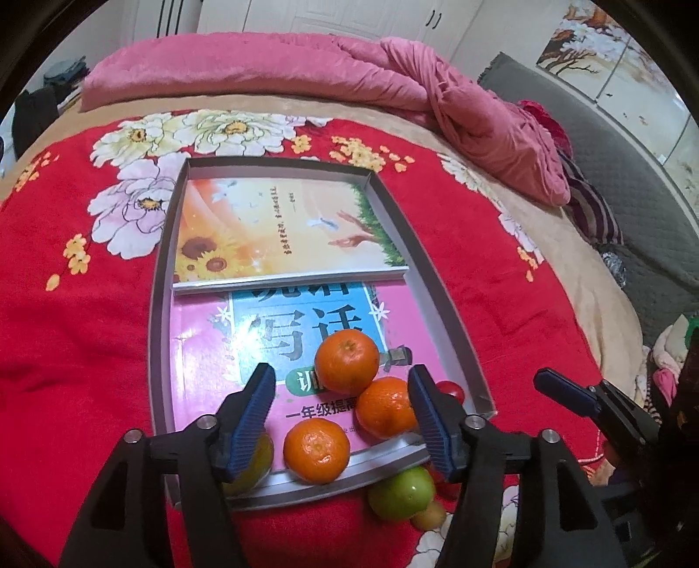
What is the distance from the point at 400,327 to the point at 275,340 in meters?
0.11

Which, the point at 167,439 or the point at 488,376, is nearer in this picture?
the point at 167,439

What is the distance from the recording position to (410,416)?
0.15 m

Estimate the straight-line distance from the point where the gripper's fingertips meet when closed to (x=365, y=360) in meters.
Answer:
0.03

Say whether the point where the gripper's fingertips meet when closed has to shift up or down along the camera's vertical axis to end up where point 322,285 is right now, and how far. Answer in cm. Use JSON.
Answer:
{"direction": "up", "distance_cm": 4.6}

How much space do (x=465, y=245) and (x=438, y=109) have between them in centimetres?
51.2

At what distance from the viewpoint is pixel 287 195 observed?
262mm

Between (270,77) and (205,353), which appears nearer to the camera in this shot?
(205,353)

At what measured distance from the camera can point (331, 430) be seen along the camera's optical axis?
139 mm

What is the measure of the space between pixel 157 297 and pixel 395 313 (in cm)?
19.1

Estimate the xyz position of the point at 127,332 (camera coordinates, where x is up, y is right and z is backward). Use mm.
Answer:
(-24, -155, -146)

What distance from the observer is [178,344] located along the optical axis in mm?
159

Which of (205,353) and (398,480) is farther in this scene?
(205,353)

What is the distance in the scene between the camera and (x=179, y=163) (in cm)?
24.6

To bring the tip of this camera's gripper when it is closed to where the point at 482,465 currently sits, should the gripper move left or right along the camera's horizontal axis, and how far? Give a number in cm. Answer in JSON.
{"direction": "right", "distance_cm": 3.9}

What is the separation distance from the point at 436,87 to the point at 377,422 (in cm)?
78.9

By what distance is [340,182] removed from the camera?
306 mm

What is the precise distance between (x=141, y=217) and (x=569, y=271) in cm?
74.2

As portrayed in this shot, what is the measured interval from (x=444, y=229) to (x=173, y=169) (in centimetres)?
34.1

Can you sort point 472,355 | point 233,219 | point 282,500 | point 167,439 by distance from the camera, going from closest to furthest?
point 167,439 → point 282,500 → point 472,355 → point 233,219

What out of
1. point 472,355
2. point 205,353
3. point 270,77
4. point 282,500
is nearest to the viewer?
point 282,500

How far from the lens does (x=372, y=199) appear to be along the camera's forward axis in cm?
30.5

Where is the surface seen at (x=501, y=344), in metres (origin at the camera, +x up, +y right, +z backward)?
(-0.050, 0.175, -0.261)

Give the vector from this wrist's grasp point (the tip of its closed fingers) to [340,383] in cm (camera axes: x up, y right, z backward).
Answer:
(-1.6, -0.2, -2.8)

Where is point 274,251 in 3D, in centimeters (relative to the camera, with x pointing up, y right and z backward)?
(3.9, -5.8, -21.6)

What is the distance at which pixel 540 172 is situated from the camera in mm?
549

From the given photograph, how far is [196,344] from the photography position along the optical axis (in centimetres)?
16.4
